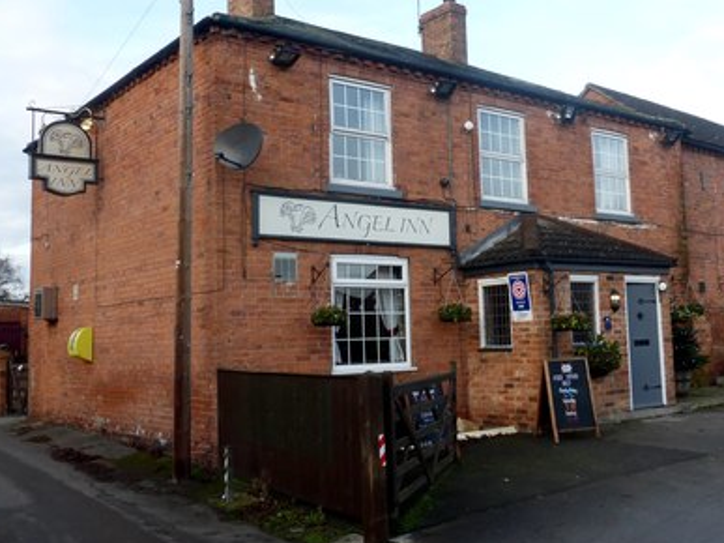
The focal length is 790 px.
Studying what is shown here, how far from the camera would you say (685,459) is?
9.94 metres

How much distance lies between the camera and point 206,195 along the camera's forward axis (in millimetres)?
11441

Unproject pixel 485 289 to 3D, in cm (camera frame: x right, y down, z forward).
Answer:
(216, 31, 1368)

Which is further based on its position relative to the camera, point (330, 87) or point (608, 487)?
point (330, 87)

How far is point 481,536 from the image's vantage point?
7.35m

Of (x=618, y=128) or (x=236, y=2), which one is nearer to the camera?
(x=236, y=2)

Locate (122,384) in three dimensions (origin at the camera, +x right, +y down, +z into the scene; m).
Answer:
(-4.08, 1.93, 14.05)

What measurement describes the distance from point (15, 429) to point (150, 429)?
6.59m

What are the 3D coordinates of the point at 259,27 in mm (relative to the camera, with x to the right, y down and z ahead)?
(-1506, -3598, 11652)

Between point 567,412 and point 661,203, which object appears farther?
point 661,203

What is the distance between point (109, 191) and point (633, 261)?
9692 millimetres

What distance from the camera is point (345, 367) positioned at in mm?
12411

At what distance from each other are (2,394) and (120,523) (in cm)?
1513

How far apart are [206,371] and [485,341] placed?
4897 millimetres

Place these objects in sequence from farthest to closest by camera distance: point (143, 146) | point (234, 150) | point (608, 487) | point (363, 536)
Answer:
point (143, 146), point (234, 150), point (608, 487), point (363, 536)

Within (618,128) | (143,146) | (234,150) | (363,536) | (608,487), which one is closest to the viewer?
(363,536)

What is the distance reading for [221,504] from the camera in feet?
30.5

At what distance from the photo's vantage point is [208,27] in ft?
37.7

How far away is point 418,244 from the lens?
13.3 metres

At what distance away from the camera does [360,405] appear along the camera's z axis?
7.52 meters

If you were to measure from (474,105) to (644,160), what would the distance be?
5429 mm

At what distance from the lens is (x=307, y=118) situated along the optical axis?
12277 millimetres

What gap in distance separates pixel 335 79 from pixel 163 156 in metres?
3.00
